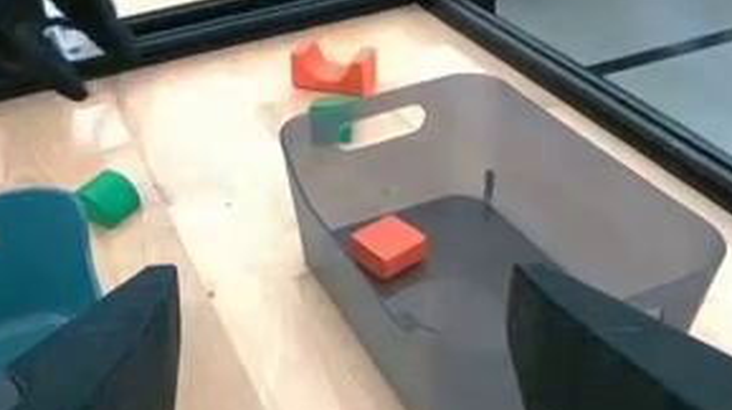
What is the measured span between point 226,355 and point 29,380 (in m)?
0.354

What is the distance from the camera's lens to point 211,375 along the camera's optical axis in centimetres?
40.3

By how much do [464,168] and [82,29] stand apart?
24.3 centimetres

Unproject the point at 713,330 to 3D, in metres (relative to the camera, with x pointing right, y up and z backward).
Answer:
(0.168, -0.061, -0.427)

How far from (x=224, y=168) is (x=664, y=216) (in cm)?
28.5

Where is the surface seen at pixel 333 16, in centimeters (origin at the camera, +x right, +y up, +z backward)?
(-3.2, 17.0, -72.4)

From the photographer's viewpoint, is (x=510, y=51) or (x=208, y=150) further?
(x=510, y=51)

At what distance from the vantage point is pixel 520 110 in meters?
0.460

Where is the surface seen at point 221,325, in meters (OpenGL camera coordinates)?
(-0.078, -0.064, -0.430)

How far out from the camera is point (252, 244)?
0.483 meters

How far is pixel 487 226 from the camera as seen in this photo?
19.37 inches

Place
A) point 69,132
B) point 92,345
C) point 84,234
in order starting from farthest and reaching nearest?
point 69,132, point 84,234, point 92,345

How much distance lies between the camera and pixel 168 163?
1.807 feet

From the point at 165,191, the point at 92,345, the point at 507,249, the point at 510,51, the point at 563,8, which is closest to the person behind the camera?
the point at 92,345

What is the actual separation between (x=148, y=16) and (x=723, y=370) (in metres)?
0.684

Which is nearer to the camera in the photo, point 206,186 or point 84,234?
point 84,234

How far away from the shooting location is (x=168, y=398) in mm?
94

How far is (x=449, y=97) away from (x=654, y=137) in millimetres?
148

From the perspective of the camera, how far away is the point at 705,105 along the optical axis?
206.1 cm

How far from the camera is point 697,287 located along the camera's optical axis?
0.343m

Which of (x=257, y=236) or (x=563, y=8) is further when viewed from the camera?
(x=563, y=8)

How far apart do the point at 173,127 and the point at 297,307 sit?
21.4cm

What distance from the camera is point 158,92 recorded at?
2.066ft
